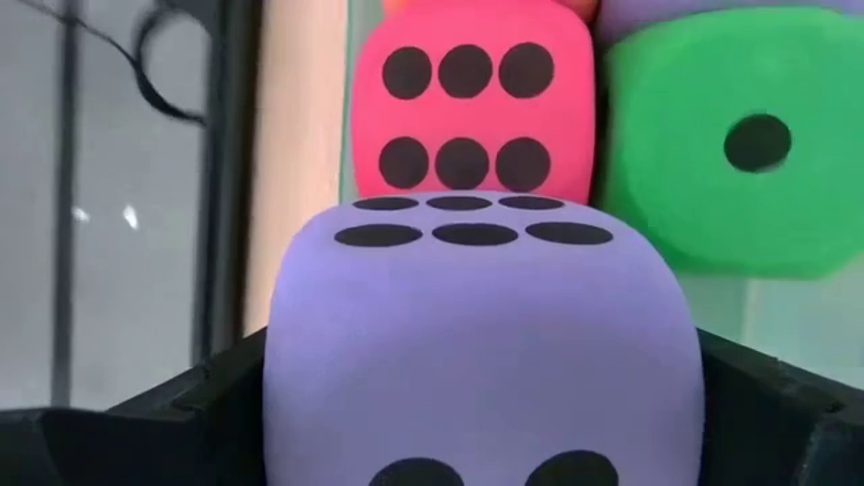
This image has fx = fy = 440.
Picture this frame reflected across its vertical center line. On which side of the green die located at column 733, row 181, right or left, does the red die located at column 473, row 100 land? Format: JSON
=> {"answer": "right"}
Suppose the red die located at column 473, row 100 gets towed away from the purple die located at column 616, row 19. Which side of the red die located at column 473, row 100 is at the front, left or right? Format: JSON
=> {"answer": "left"}
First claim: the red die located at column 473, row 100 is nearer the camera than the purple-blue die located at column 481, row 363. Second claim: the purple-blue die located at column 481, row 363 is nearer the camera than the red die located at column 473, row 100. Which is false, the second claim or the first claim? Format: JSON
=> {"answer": "the first claim"}
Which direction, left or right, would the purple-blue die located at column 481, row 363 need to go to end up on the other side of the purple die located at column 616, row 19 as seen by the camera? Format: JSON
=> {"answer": "right"}
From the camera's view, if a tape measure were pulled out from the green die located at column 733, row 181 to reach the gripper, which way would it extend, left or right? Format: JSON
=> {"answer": "left"}
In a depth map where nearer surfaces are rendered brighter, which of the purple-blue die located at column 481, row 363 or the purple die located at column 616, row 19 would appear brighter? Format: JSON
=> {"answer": "the purple-blue die"}
